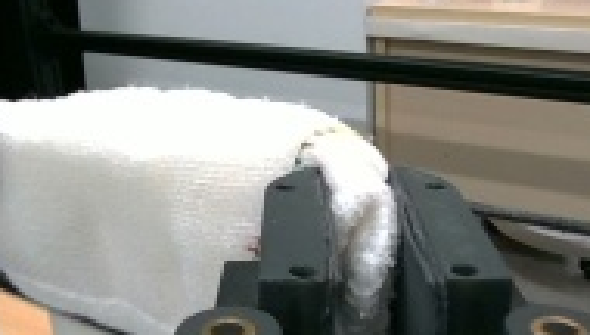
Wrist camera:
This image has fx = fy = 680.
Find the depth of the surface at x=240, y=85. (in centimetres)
165 centimetres
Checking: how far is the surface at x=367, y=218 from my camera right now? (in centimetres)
9 centimetres
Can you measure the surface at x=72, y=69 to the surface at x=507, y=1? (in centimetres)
100 centimetres
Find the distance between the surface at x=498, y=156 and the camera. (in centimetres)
142 centimetres
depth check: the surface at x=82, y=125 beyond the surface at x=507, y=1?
No
